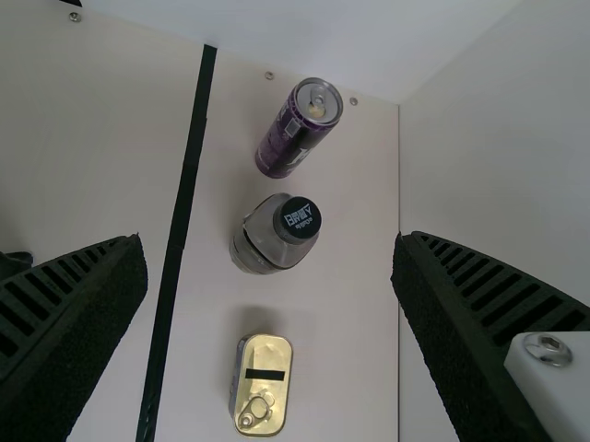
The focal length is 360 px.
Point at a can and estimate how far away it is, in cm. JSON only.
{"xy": [310, 112], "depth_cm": 36.0}
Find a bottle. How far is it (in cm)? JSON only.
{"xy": [273, 238], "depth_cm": 32.8}
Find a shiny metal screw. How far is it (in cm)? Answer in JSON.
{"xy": [548, 349], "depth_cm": 5.7}
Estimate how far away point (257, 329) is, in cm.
43.7
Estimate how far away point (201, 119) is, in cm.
47.8
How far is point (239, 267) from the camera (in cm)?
44.5
